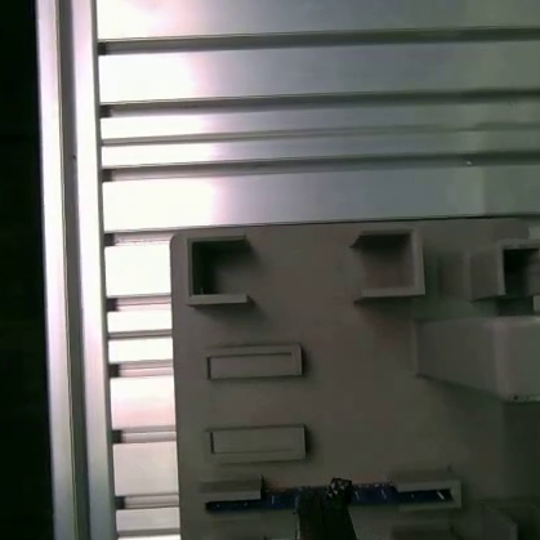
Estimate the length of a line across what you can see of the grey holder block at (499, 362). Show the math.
Actual size ≈ 2.7 cm
Opposite edges: (499, 317), (499, 397)
Apparent size = 397 − 317 = 80 px
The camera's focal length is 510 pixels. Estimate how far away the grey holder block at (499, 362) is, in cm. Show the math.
Distance = focal length × actual size / apparent size = 510 × 2.7 / 80 = 17.2 cm
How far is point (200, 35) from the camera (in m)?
0.313
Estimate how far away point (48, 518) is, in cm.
110.8
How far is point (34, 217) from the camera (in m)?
1.128
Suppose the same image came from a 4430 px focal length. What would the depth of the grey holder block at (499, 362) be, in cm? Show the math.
Distance = focal length × actual size / apparent size = 4430 × 2.7 / 80 = 149.5 cm
